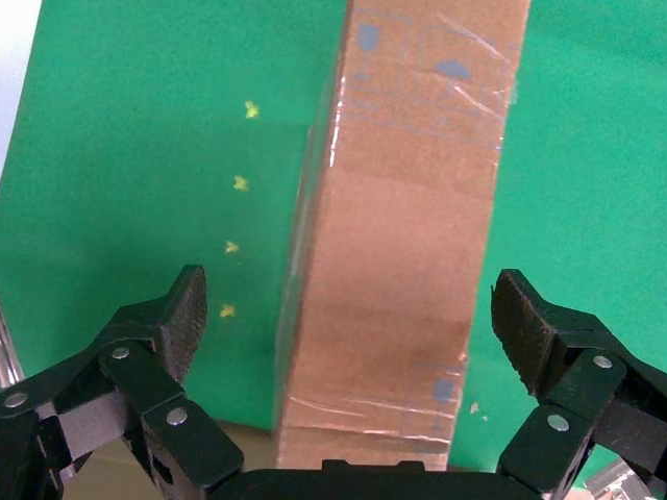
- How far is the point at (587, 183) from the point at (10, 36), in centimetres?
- 57.4 centimetres
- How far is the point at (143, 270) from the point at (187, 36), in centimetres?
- 18.0 centimetres
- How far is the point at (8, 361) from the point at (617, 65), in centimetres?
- 53.2 centimetres
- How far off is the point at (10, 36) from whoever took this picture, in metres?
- 0.462 metres
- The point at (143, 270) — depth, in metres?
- 0.343 metres
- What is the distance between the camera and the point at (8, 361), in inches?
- 13.1 inches
